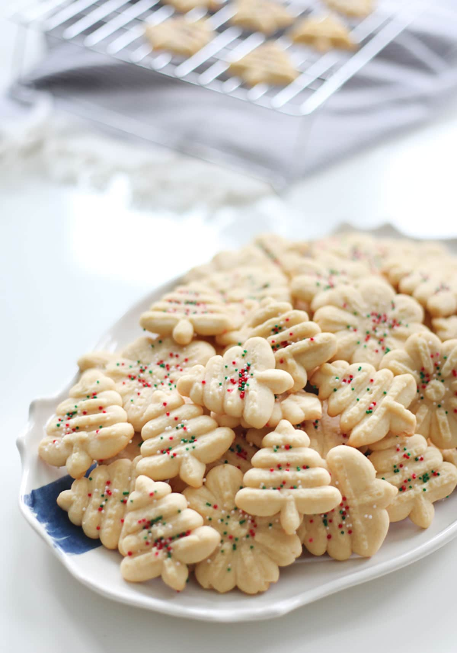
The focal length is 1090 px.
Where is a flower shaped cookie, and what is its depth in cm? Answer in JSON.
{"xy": [147, 369], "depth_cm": 43.2}
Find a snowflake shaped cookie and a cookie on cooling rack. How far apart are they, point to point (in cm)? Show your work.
Snowflake shaped cookie: pixel (239, 538), depth ~ 37.9 cm
Cookie on cooling rack: pixel (265, 66), depth ~ 63.0 cm
Gap across the image ~ 22.5 cm
Depth gap = 63.0 - 37.9 = 25.1 cm
Straight-line distance = sqrt(gap across the image**2 + depth gap**2) = sqrt(22.5**2 + 25.1**2) = 33.7 cm
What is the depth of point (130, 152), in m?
0.65
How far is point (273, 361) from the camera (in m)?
0.40
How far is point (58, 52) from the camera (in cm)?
69.1
